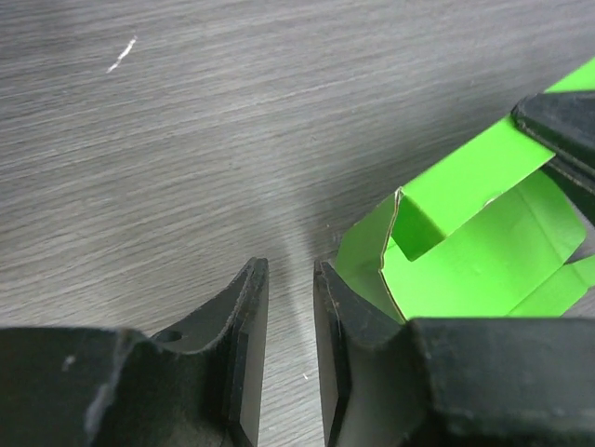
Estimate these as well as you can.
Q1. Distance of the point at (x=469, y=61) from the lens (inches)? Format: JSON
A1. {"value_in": 9.5}

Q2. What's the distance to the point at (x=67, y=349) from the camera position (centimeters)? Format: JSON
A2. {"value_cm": 3.3}

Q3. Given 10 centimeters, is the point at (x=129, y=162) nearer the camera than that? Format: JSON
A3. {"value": false}

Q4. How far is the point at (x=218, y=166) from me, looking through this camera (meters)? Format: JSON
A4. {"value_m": 0.201}

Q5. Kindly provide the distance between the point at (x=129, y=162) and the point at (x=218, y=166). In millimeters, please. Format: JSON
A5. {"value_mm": 46}

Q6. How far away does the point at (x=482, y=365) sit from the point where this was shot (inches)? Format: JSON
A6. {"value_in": 1.3}

